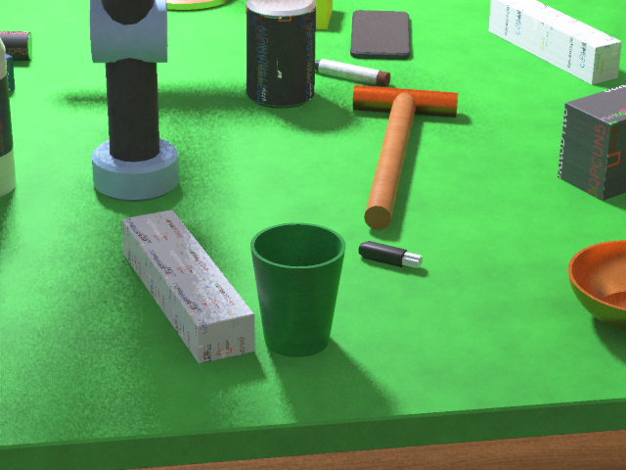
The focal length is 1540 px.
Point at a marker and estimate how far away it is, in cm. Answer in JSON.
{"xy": [352, 72], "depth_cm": 171.4}
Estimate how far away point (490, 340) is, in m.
1.247
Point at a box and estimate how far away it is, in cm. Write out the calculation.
Location: (557, 39)
Edge pixels: (544, 60), (566, 15)
Size in pixels = sqrt((566 - 544)**2 + (60 - 15)**2) = 50 px
Physical size ~ 5.7 cm
Depth = focal length * physical size / size in pixels = 1540 * 5.7 / 50 = 175.6 cm
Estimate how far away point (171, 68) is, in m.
1.747
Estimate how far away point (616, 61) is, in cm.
172.7
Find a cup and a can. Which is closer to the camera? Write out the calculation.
Cup: at (297, 289), depth ~ 118.1 cm
Can: at (281, 52), depth ~ 161.7 cm
Depths: 118.1 < 161.7
Closer: cup
